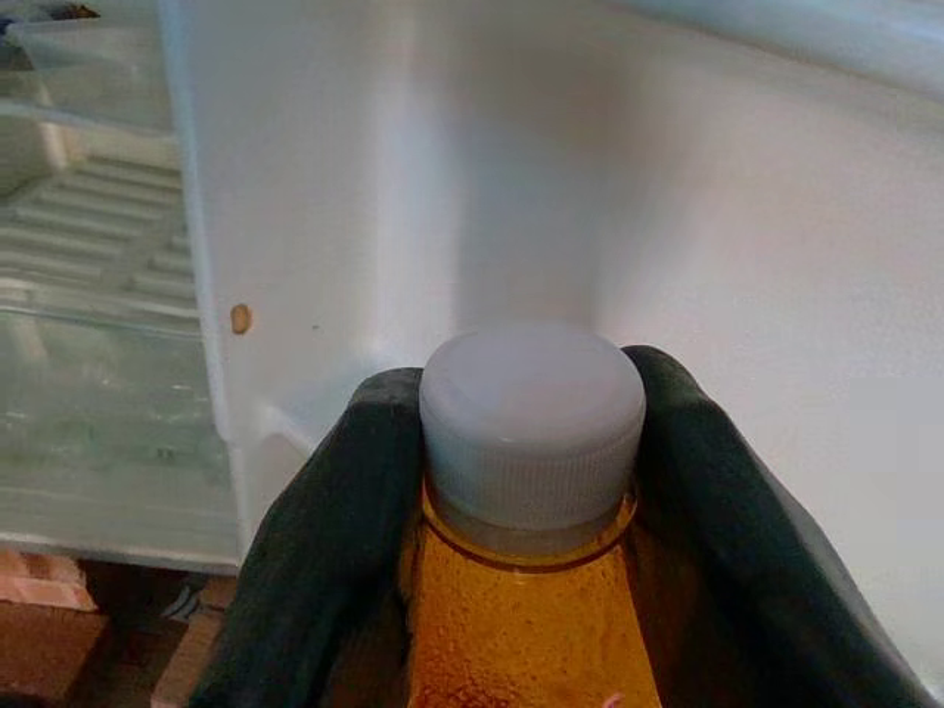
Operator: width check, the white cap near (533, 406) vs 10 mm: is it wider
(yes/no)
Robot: Yes.
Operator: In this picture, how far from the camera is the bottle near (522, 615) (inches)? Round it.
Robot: 3 in.
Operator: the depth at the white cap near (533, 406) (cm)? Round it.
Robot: 7 cm.
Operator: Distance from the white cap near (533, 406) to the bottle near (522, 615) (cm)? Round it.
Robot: 3 cm.
